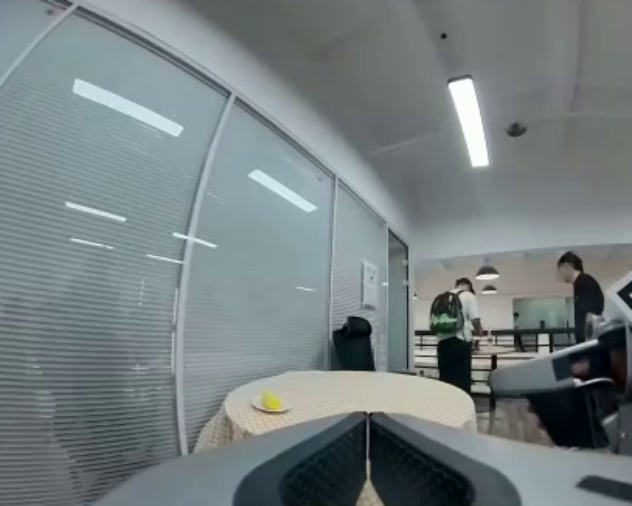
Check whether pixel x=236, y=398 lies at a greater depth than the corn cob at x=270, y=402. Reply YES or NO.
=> YES
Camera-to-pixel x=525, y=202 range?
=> 2.62 meters
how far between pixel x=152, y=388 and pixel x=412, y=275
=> 3.41 meters
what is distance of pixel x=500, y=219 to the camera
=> 2.81 meters
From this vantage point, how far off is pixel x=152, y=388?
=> 0.80 meters
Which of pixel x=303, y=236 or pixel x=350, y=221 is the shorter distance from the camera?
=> pixel x=303, y=236
